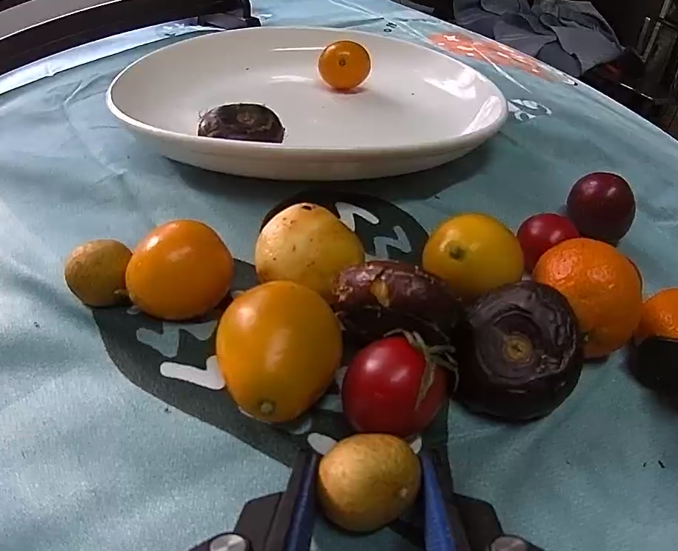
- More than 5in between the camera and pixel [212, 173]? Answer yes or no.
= Yes.
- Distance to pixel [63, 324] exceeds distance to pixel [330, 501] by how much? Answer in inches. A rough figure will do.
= 2
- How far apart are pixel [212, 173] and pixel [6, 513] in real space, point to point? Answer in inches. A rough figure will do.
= 7
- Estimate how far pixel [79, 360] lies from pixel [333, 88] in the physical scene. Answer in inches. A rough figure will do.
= 10
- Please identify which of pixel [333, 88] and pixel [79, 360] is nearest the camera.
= pixel [79, 360]
